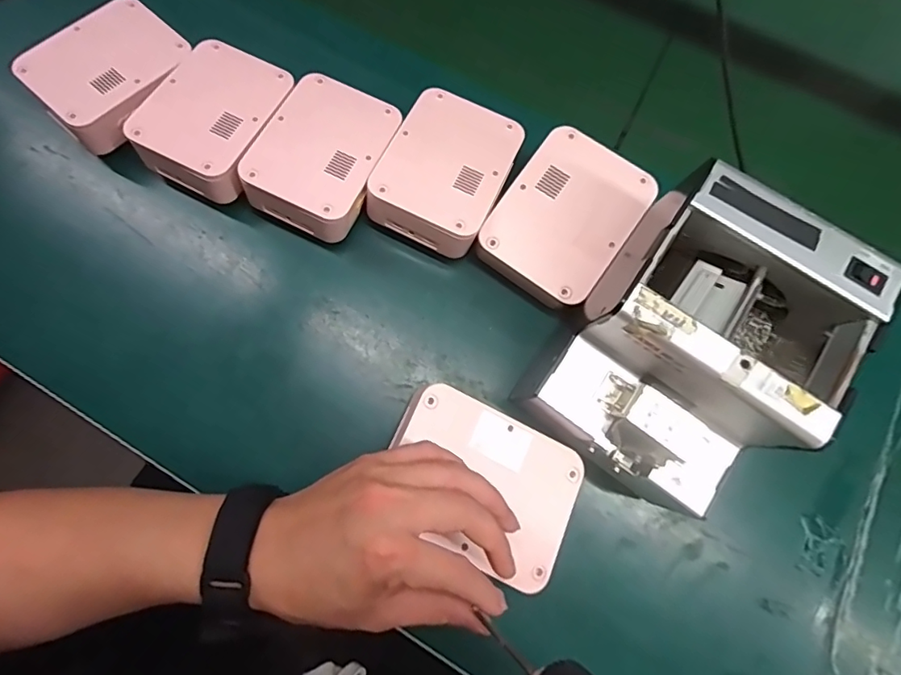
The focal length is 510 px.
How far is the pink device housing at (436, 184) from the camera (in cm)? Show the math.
Endpoints: (476, 104), (407, 239)
Actual size ≈ 13.0 cm
Size in the image = √((476 - 407)² + (239 - 104)²) = 152 px
Depth = focal length · actual size / size in the image = 510 · 13.0 / 152 = 43.6 cm
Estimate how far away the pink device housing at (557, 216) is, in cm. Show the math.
Endpoints: (611, 151), (517, 285)
Actual size ≈ 13.5 cm
Size in the image = √((611 - 517)² + (285 - 151)²) = 164 px
Depth = focal length · actual size / size in the image = 510 · 13.5 / 164 = 42.0 cm
